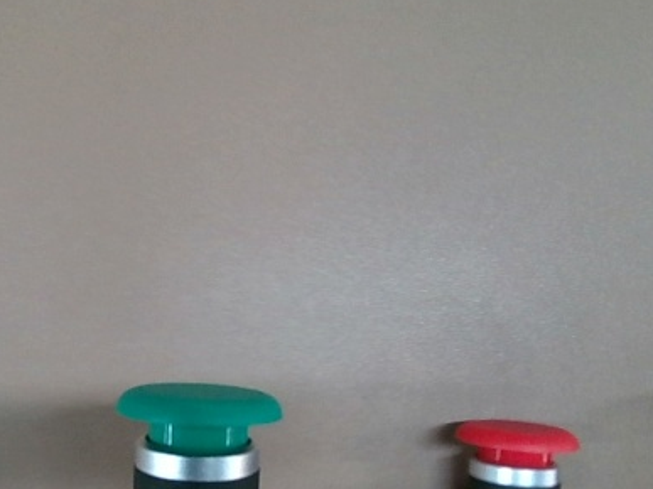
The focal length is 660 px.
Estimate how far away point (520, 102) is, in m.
0.242
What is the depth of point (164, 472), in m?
0.141
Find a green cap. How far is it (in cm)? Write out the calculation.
Pixel: (194, 417)
Endpoints: (140, 419), (277, 419)
Size in pixels = 277 − 140 = 137 px
True size ≈ 3.1 cm
Distance from the camera = focal length × true size / size in pixels = 660 × 3.1 / 137 = 14.9 cm
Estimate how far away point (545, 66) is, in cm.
24.2
